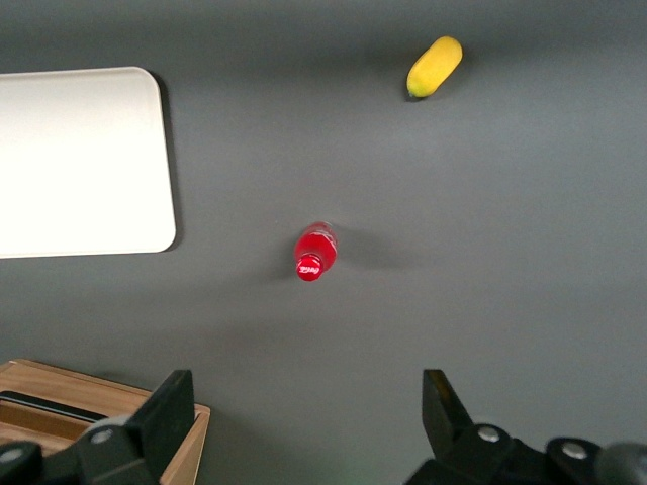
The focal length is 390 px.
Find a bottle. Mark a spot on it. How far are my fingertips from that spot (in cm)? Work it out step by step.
Where the fingertips would meet: pixel (303, 376), depth ≈ 15.5 cm
Bottle: pixel (315, 250), depth ≈ 43.8 cm
Ahead = object depth − fingertip depth = 43.8 − 15.5 = 28.3 cm
Right of the fingertips ≈ -0.4 cm
Down from the fingertips ≈ -4.5 cm
Distance = √(ahead² + right² + down²) = √(28.3² + (-0.4)² + (-4.5)²) = 28.7 cm
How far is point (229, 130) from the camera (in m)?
0.566
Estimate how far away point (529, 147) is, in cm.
56.4
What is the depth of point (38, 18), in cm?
54.3
